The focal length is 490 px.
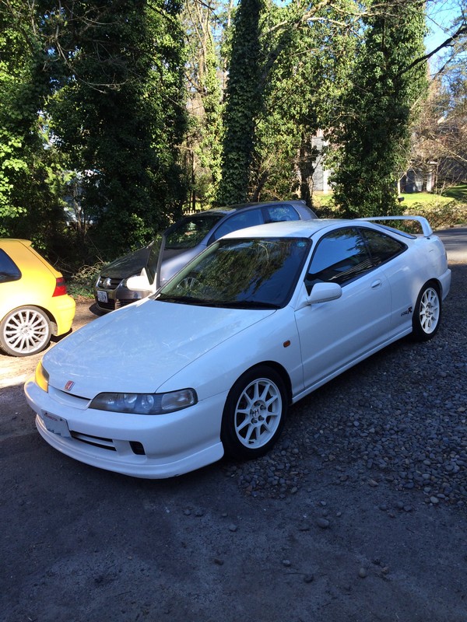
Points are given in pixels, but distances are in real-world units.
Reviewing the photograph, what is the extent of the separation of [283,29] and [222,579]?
18779mm

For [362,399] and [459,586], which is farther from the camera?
[362,399]

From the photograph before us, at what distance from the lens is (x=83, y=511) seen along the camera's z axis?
10.2 ft

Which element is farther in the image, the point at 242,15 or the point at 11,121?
the point at 242,15

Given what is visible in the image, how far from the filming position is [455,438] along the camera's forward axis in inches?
141

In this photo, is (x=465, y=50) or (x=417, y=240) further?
(x=465, y=50)

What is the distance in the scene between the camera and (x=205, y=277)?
4488 millimetres

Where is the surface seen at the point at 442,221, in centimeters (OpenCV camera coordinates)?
(864, -369, 2033)

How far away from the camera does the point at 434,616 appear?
2186mm

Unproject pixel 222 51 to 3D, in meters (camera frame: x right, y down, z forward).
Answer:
(-0.44, -10.93, 20.70)

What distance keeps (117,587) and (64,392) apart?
139 centimetres

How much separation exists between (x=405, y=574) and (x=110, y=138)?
38.1 feet

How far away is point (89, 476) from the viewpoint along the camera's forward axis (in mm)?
3500

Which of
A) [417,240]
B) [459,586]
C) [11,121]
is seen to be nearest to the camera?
[459,586]

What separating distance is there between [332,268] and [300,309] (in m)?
0.73

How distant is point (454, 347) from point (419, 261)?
1.00m

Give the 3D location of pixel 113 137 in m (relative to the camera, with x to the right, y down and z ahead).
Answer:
(-2.94, -4.25, 12.01)

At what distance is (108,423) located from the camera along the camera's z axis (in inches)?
121

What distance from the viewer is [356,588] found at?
7.75 feet

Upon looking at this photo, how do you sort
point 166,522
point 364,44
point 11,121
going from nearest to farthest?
point 166,522 < point 11,121 < point 364,44

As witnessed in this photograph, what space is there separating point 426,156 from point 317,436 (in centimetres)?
2785

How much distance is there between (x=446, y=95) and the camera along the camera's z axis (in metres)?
26.2

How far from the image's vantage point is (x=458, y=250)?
39.3 feet
